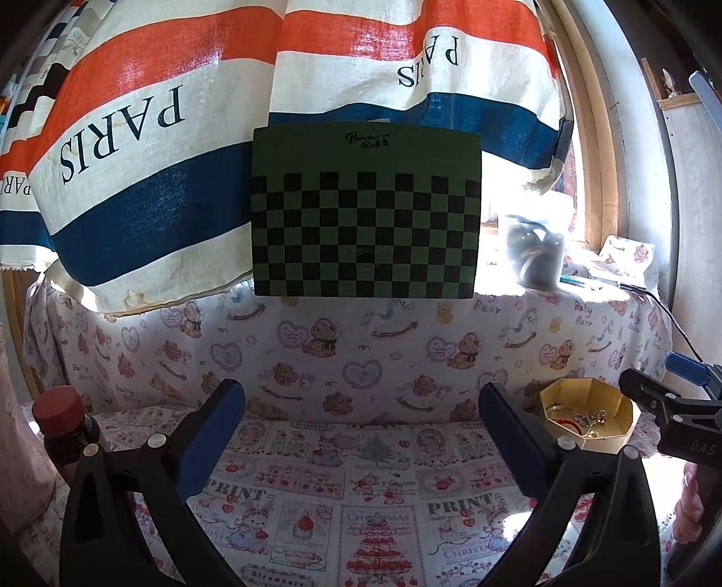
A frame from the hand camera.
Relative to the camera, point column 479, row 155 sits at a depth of 172 mm.
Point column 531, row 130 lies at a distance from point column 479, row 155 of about 119 mm.
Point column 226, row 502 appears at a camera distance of 147 mm.
